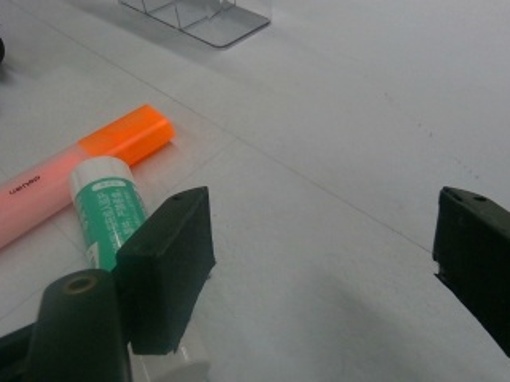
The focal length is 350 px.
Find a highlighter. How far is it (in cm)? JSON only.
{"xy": [5, 210], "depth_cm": 14.0}
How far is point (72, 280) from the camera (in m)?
0.063
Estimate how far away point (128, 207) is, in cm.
13.1
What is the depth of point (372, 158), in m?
0.183
